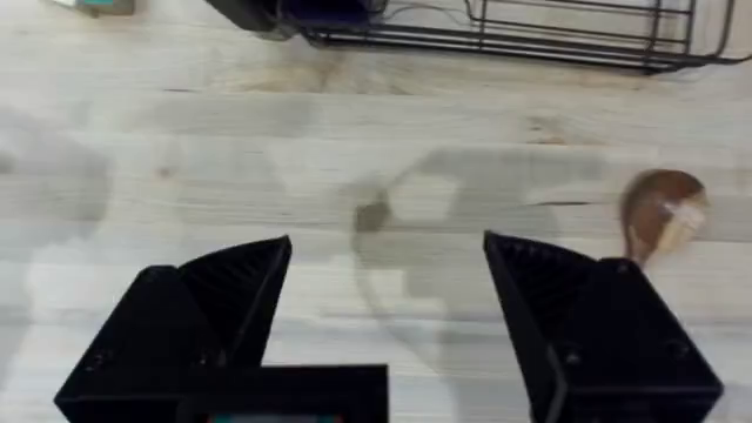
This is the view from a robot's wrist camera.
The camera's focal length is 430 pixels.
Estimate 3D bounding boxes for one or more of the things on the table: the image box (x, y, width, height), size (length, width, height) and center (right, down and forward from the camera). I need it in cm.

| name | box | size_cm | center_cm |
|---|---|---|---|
| brown wooden spoon | [620, 169, 90, 98] | [8.8, 6.5, 2.7] | [27.3, 0.7, 40.6] |

